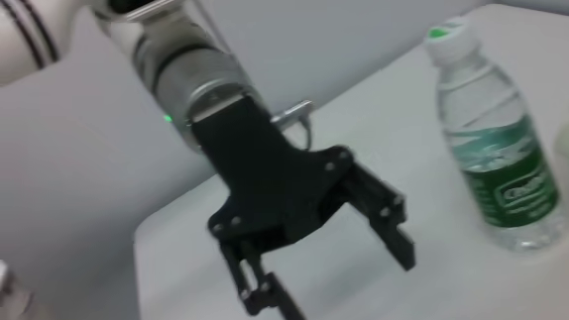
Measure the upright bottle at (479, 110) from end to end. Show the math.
Physical size ≈ 17.6 cm
Edges: (443, 22), (538, 249)
Size in the image = √((538 - 443)² + (249 - 22)²) = 246 px
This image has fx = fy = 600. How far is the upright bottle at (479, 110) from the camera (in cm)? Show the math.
Depth = focal length · physical size / size in the image = 600 · 17.6 / 246 = 42.9 cm
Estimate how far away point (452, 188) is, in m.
0.550
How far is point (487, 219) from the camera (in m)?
0.440
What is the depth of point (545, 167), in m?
0.415
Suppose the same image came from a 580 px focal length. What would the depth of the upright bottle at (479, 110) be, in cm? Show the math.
Depth = focal length · physical size / size in the image = 580 · 17.6 / 246 = 41.5 cm
